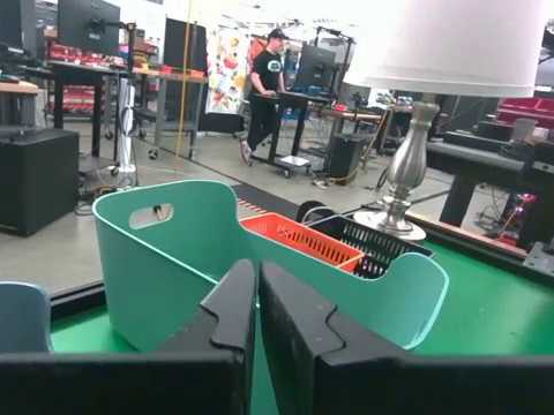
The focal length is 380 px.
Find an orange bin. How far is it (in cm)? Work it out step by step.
Pixel: (278, 228)
Endpoints: (252, 217), (358, 262)
Apparent size = √((358 − 252)² + (262 − 217)²) = 115 px
Real size ≈ 15.8 cm
Distance = focal length × real size ÷ apparent size = 380 × 15.8 ÷ 115 = 52.2 cm
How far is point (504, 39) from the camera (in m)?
0.46
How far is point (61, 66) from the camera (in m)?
2.88
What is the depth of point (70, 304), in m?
0.36
